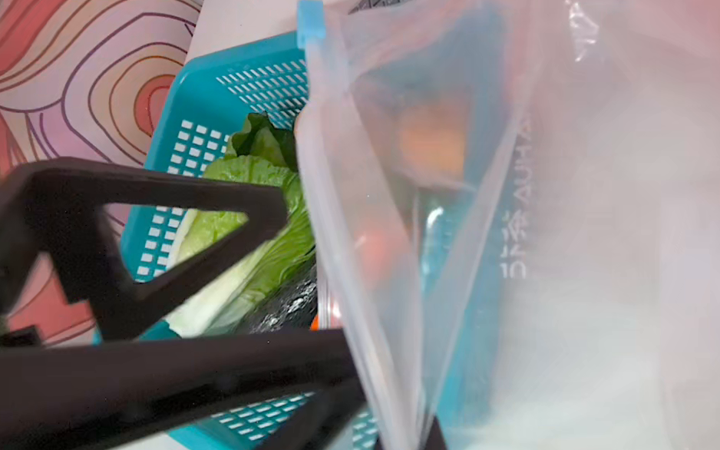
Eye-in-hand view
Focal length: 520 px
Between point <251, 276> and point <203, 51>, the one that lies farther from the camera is point <203, 51>.
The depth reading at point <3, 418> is 3.3 inches.
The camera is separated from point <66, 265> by 7.4 inches.
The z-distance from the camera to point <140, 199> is 7.3 inches.
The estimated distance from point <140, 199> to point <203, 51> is 23.5 inches.
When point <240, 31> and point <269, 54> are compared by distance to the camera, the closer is point <269, 54>.
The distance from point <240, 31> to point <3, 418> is 25.5 inches.
